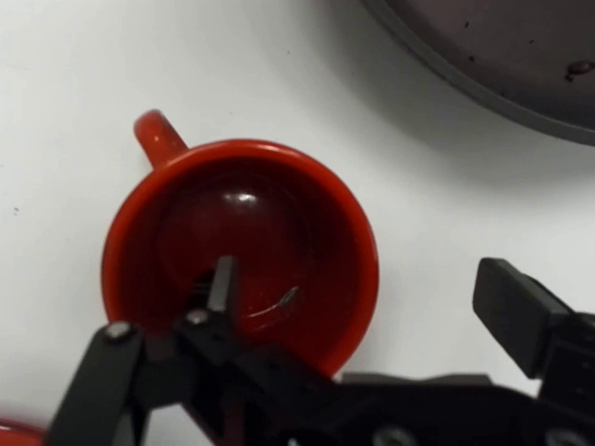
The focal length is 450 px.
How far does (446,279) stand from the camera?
238mm

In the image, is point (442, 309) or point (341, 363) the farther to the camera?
point (442, 309)

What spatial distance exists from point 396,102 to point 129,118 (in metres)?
0.130

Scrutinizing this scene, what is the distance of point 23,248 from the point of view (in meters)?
0.212

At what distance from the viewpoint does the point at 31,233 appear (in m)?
0.212

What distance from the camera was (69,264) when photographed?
21.5cm

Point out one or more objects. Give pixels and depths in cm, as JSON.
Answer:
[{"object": "red mug", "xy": [245, 228], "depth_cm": 21.1}, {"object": "small handle", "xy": [158, 137], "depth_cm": 16.4}]

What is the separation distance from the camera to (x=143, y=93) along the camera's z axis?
214 millimetres

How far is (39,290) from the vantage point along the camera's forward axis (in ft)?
0.704

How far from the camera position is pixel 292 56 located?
0.220 meters

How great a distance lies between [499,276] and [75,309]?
0.188 meters

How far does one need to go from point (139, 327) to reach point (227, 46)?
6.05 inches

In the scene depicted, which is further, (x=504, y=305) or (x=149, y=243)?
(x=149, y=243)

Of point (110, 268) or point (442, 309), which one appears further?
point (442, 309)

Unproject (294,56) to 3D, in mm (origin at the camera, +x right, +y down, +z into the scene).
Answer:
(-2, -81, 220)

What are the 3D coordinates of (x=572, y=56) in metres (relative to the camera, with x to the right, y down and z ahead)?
(0.137, -0.083, 0.236)

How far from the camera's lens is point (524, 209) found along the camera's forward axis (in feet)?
0.786

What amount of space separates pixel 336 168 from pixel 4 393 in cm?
19.9
